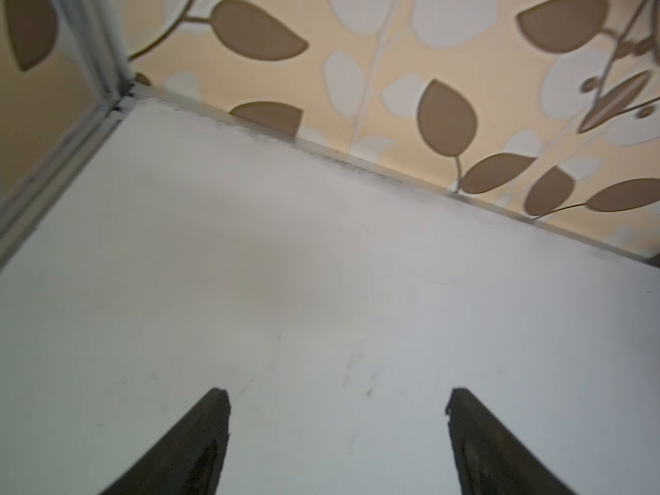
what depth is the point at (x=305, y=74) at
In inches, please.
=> 13.5 in.
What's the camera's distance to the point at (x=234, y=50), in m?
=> 0.333 m.
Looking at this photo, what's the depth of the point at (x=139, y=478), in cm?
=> 6.1 cm.
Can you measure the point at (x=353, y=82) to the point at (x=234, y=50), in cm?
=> 14.6 cm.
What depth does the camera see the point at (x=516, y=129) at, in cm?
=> 36.2 cm.
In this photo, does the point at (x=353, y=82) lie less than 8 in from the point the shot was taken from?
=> Nope.
